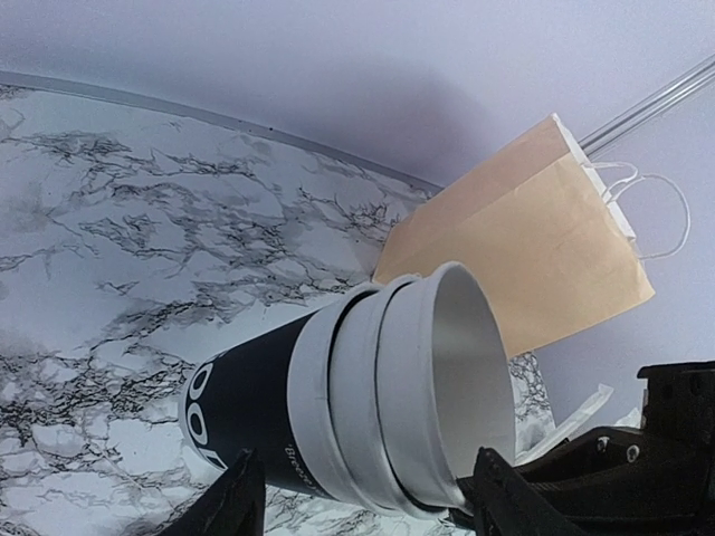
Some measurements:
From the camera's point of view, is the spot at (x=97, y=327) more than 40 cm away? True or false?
False

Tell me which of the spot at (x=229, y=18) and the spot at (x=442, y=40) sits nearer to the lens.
The spot at (x=229, y=18)

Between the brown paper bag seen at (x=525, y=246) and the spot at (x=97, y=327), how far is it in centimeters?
38 cm

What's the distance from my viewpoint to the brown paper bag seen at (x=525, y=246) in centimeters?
35 cm

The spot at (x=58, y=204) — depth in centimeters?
24 cm

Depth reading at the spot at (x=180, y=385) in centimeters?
26 cm

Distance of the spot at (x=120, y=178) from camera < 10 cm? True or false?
False

